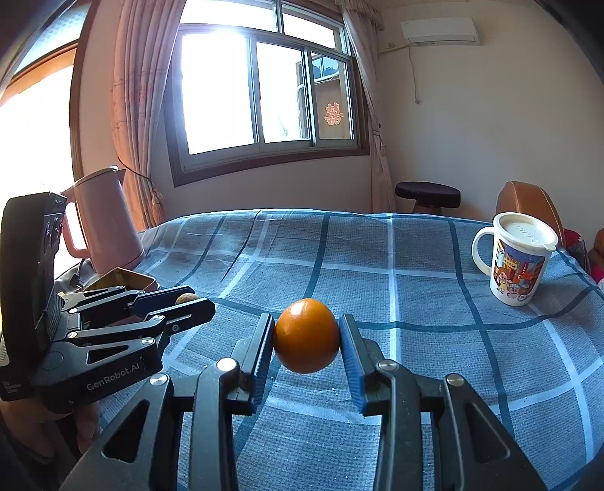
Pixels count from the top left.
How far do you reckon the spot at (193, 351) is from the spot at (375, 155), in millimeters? about 2348mm
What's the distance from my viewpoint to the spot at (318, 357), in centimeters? about 10.3cm
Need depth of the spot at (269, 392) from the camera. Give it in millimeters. about 165mm
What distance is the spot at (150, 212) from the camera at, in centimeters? about 91.6cm
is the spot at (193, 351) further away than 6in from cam yes
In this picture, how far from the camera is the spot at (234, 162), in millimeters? about 1245mm
